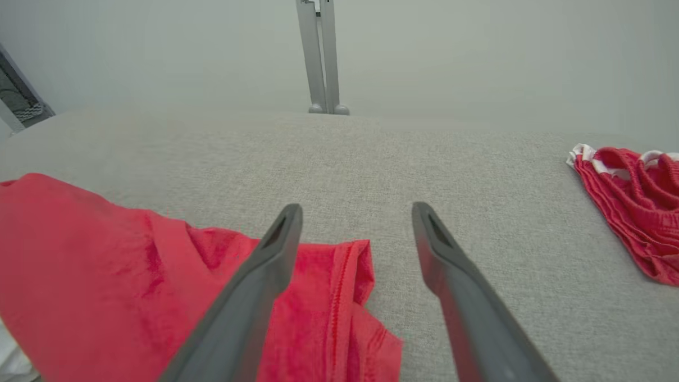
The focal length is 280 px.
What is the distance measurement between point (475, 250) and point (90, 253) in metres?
0.281

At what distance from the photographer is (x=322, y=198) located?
275 millimetres

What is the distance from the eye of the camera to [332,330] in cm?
15.8

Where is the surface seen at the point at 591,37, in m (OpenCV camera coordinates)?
(0.493, -0.300, 0.505)

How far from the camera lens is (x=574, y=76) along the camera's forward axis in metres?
0.556

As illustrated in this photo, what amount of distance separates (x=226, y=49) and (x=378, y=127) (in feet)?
1.671

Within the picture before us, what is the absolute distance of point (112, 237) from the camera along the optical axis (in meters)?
0.193

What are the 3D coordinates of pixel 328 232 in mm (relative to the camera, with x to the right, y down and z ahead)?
(-9, 37, 244)

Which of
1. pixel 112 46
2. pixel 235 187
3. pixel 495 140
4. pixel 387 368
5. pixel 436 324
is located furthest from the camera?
pixel 112 46

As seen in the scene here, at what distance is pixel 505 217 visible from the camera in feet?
0.819

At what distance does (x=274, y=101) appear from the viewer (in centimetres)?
74.7

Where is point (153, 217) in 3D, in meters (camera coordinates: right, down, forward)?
(-0.143, 0.020, 0.213)

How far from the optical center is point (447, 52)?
22.83 inches

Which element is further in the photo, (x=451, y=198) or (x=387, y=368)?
(x=451, y=198)

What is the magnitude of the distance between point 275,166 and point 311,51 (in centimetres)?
44.0

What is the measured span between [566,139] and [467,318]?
404 millimetres

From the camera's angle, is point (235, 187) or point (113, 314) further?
point (235, 187)

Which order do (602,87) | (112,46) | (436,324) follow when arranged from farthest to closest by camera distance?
(112,46)
(602,87)
(436,324)

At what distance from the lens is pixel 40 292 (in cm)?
16.1

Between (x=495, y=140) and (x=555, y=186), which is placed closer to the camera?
(x=555, y=186)

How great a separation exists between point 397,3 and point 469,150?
1.271ft

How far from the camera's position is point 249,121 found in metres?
0.412

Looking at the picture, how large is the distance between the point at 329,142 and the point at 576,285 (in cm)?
27.9
